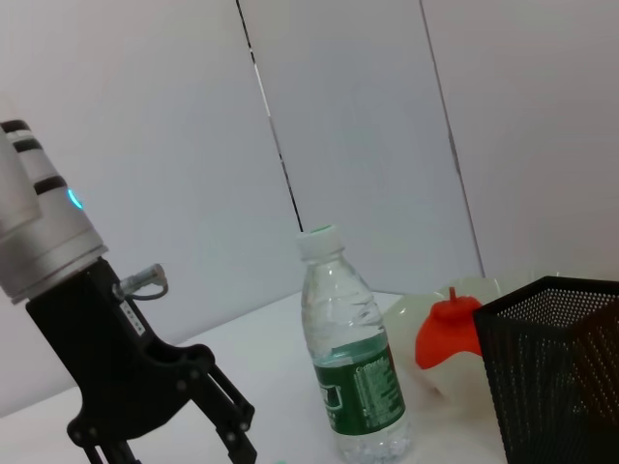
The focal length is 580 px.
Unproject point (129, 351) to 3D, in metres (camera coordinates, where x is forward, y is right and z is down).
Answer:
(0.313, -0.099, 0.063)

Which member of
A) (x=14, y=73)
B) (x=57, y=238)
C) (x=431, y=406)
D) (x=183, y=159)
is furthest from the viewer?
(x=183, y=159)

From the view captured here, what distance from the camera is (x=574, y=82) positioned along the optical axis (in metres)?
0.52

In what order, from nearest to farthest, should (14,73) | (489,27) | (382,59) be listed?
(489,27) < (382,59) < (14,73)

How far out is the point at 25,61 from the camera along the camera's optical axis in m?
0.82

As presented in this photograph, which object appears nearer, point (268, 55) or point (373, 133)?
point (373, 133)

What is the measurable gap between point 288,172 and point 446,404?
23.11 inches

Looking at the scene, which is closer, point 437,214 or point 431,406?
point 431,406

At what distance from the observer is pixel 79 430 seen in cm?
32.4

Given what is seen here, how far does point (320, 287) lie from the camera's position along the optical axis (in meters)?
0.42

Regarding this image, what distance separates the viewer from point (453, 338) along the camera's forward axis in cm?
50.6

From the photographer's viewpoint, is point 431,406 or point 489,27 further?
point 489,27

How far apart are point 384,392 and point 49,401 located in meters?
0.56

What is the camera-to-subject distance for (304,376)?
25.10 inches

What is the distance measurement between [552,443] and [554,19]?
0.36 m

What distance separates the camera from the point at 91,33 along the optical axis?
0.86m

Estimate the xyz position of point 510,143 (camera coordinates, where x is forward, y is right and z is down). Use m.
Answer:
(0.599, 0.197, -0.091)

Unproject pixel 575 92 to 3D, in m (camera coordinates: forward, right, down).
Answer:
(0.522, 0.229, -0.124)

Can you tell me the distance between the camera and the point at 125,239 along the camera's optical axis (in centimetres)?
88.5

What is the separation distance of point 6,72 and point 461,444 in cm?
74.9

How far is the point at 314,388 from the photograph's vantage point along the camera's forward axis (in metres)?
0.60

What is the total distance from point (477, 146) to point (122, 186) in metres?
0.53

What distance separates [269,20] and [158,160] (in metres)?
0.28
